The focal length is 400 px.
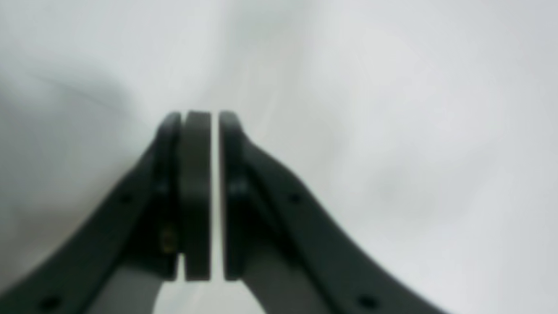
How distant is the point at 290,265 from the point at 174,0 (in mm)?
150

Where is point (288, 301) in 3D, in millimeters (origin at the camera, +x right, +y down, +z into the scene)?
(1, 27, 76)

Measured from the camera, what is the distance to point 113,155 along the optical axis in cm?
17.1

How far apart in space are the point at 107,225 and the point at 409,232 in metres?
0.157

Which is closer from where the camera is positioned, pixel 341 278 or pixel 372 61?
pixel 341 278

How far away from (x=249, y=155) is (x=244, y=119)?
9.0 cm

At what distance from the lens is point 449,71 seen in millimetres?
207

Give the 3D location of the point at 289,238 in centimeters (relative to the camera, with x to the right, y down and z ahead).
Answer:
(0.2, 1.5, 7.4)

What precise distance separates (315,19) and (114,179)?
0.120 m

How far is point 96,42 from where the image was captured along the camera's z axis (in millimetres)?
172

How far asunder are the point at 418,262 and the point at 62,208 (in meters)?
0.165

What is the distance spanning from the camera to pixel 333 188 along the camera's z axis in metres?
0.191

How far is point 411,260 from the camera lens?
19.5 centimetres

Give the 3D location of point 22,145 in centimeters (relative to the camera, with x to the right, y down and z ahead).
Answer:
(-11.5, -0.5, 16.2)

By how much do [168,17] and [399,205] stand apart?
13.9 cm

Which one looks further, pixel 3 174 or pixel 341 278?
pixel 3 174

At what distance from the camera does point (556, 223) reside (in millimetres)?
212

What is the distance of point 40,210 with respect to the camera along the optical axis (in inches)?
6.36

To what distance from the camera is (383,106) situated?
199 millimetres

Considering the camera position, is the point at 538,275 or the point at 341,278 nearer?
the point at 341,278

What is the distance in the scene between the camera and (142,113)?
175 millimetres
